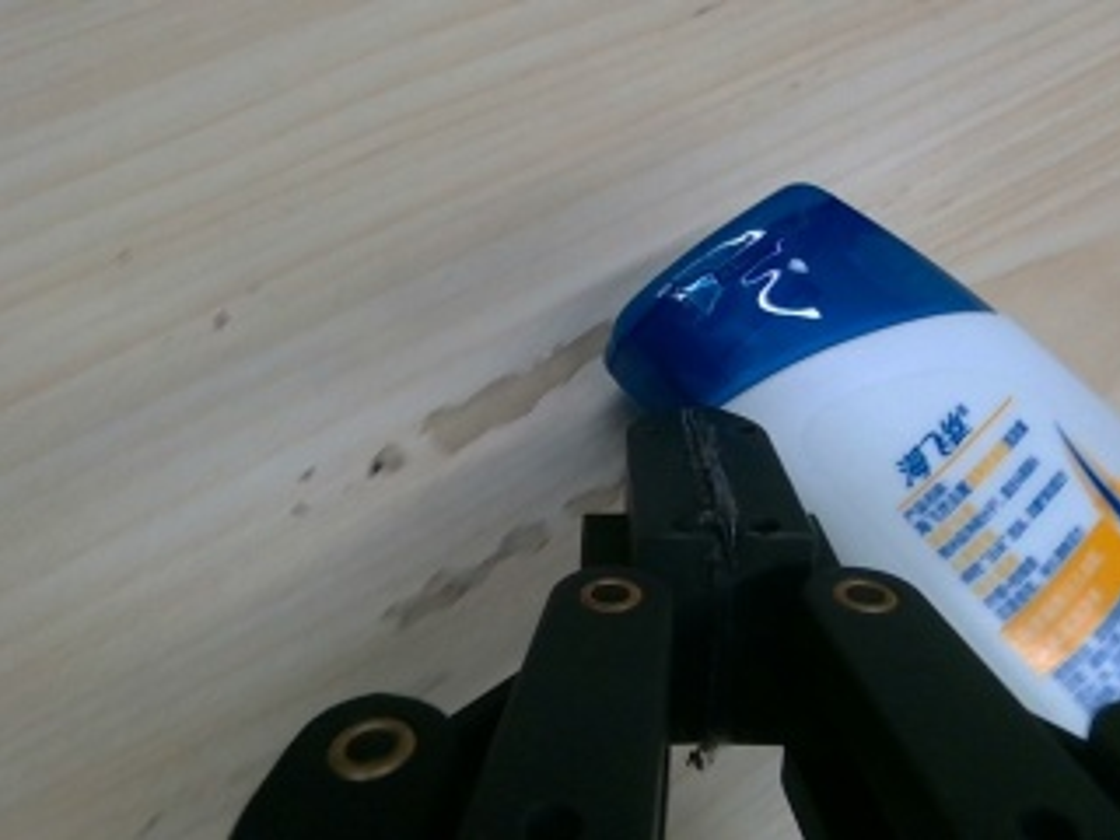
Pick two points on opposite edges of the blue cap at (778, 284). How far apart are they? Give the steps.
Real size: about 2.4 cm
Opposite edges: (753, 211), (804, 356)
Size in the image = sqrt((804 - 753)^2 + (356 - 211)^2) = 154 px
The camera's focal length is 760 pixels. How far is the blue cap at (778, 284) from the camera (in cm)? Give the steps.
Depth = focal length * real size / size in the image = 760 * 2.4 / 154 = 11.8 cm
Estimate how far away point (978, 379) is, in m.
0.120
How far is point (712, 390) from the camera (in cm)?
10.7
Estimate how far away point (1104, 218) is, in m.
0.158
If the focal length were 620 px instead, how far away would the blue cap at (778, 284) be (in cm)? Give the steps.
Depth = focal length * real size / size in the image = 620 * 2.4 / 154 = 9.7 cm
